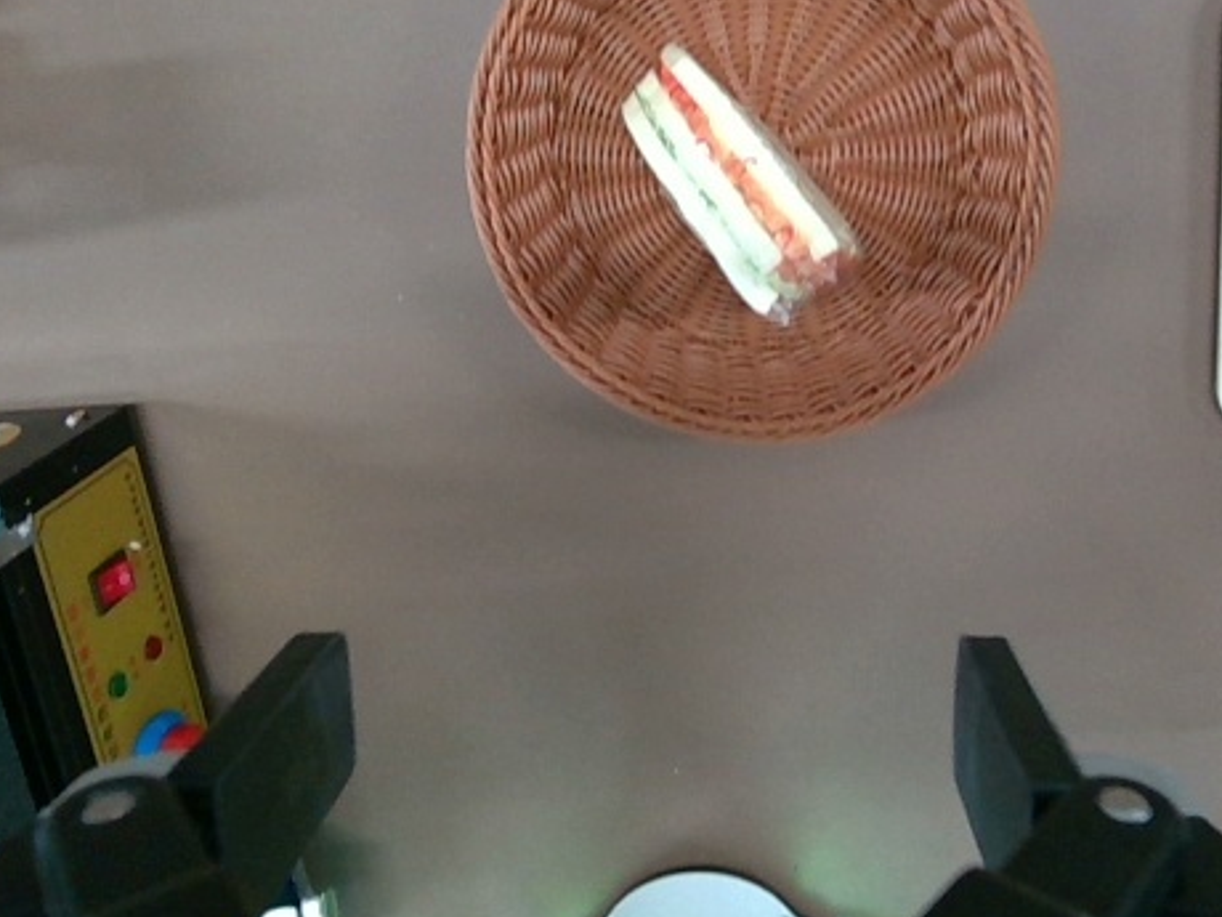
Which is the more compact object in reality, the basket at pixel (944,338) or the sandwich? the sandwich
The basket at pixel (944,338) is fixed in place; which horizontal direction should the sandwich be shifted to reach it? right
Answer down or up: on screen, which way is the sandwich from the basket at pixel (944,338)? up
